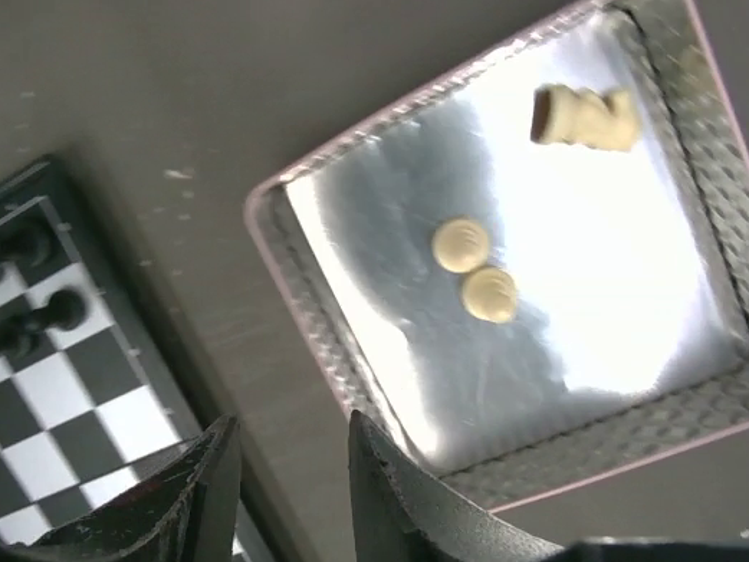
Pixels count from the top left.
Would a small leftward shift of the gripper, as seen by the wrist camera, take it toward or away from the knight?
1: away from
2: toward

1

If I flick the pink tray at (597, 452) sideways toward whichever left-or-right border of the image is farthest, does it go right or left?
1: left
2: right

1

